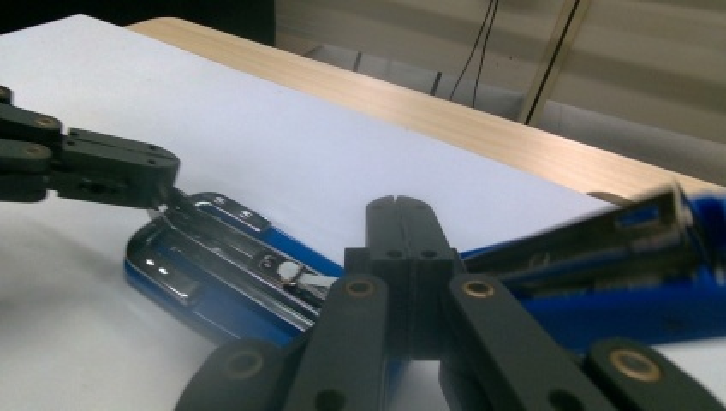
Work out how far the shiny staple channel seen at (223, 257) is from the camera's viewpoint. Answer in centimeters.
15.1 cm
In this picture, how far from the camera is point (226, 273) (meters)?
0.150 m
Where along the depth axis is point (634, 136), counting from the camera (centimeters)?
132.4 cm
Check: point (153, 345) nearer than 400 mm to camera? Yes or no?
yes
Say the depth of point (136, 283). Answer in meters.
0.163 m
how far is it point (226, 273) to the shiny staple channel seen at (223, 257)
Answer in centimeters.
0.6 cm
